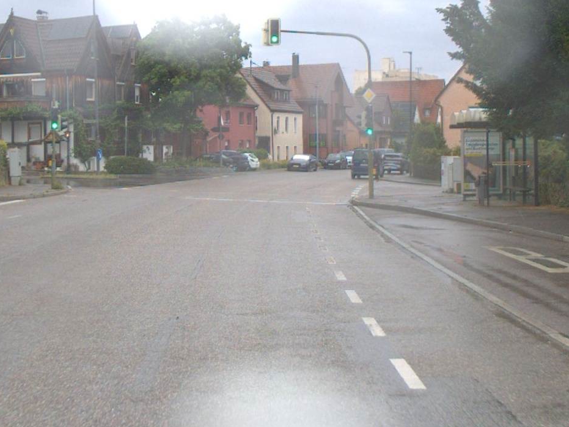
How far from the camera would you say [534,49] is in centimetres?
2228

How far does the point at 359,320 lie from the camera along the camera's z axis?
9.78 metres

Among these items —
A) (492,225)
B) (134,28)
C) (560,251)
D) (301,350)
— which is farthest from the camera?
(134,28)

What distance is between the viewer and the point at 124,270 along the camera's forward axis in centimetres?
1355

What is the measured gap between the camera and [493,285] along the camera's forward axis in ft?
40.5

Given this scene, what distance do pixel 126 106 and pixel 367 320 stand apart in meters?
60.4

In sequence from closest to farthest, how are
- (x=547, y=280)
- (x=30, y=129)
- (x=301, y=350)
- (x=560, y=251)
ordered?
(x=301, y=350) < (x=547, y=280) < (x=560, y=251) < (x=30, y=129)

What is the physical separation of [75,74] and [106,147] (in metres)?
5.27

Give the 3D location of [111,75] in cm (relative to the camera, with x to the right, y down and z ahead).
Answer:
(-1179, -896, 6655)

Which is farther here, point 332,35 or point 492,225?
point 332,35

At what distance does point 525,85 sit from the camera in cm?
2324

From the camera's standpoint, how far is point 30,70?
63.6 metres

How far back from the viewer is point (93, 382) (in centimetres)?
686

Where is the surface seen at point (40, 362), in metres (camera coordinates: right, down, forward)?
(-1.86, 1.08, 7.53)

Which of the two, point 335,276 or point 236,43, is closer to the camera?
point 335,276

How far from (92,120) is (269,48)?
91.7 feet

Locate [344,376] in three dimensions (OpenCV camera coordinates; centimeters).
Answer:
(43, 111, 720)

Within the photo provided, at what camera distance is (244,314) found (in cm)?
1003

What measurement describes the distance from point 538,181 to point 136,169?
1475 inches

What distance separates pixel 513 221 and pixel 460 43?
528 centimetres

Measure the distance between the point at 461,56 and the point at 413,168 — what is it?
136 feet

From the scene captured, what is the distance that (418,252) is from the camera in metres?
16.8
